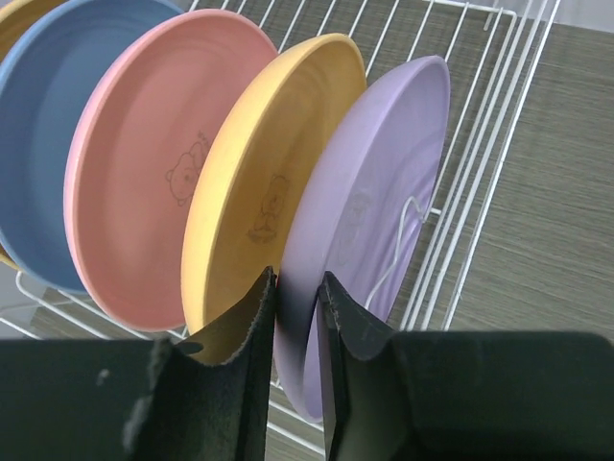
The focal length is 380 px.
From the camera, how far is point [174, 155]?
Roughly 0.212 meters.
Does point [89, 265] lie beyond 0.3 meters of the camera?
no
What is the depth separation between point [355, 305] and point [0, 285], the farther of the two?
Close to 0.249 meters.
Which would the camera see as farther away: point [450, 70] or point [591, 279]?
Probably point [450, 70].
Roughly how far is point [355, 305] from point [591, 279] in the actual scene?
roughly 0.269 meters
